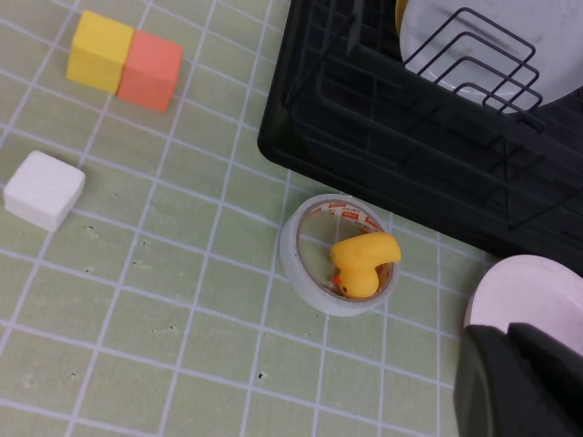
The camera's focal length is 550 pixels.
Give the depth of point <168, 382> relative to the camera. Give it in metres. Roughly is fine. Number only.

0.33

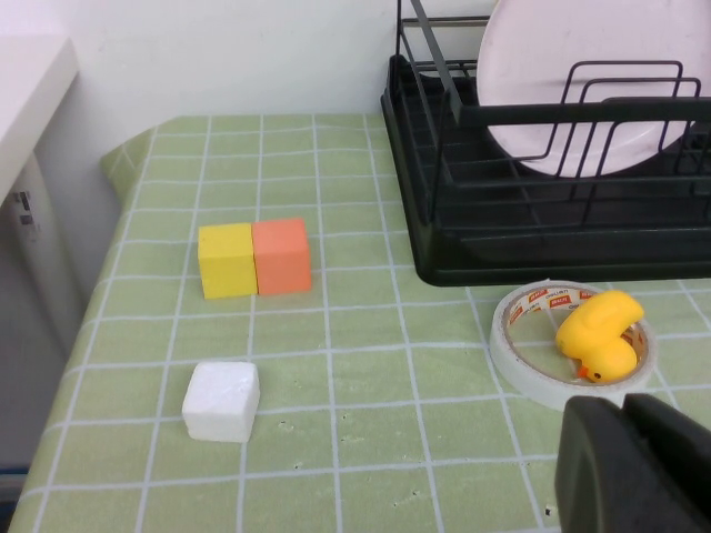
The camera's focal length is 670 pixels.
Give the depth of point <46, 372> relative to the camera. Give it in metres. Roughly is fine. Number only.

0.88

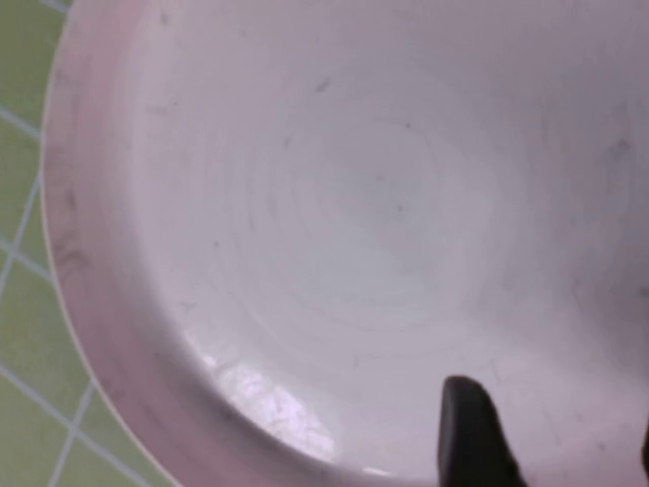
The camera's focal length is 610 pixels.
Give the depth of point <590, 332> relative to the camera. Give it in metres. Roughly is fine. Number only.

0.15

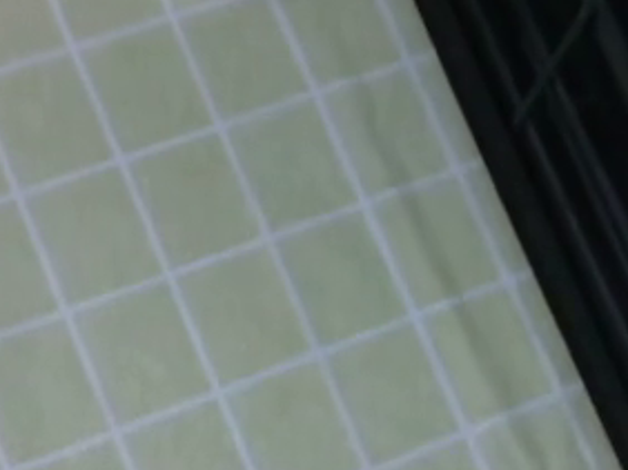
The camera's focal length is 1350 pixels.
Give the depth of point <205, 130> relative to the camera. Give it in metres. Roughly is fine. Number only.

0.52

